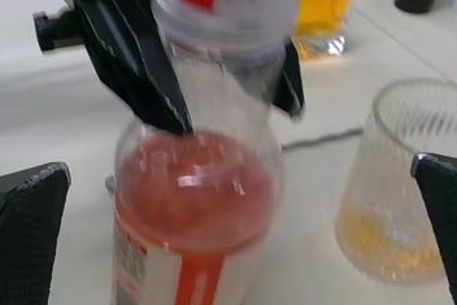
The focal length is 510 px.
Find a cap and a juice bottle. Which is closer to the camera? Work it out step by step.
Cap: pixel (249, 12), depth ≈ 11.7 cm
Juice bottle: pixel (197, 194), depth ≈ 15.9 cm
Depths: 11.7 < 15.9
Closer: cap
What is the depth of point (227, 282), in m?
0.183
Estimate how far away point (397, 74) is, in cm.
43.8
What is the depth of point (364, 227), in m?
0.274
